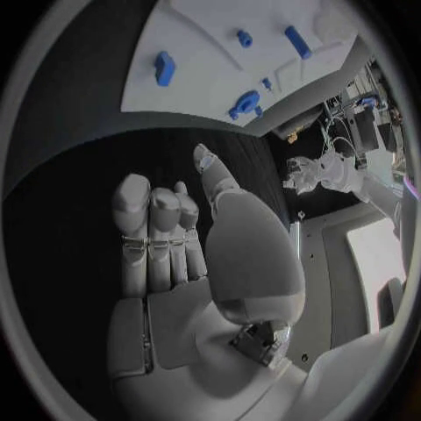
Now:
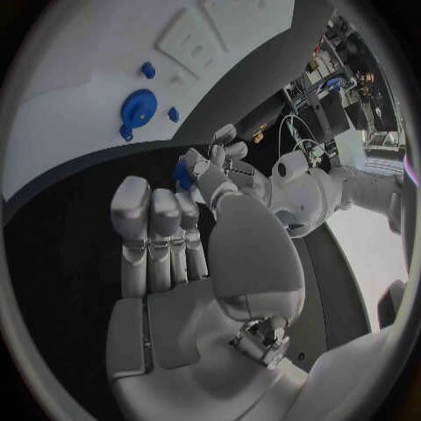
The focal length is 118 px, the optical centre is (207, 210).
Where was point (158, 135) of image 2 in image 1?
[240, 121]
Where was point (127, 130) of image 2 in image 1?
[236, 112]
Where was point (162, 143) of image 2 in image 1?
[236, 128]
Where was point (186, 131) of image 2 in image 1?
[252, 123]
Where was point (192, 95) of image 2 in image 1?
[271, 101]
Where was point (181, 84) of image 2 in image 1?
[271, 94]
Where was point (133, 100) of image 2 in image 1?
[251, 96]
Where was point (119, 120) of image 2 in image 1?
[233, 103]
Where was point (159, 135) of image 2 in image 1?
[240, 122]
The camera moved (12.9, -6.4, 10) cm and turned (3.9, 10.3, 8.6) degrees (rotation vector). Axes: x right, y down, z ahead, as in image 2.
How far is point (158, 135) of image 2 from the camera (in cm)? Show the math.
In image 1: (240, 121)
Lens distortion: too large to triangulate
Depth ≈ 25.2 cm
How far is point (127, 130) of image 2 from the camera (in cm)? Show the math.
In image 1: (236, 112)
Lens distortion: too large to triangulate
Depth ≈ 15.3 cm
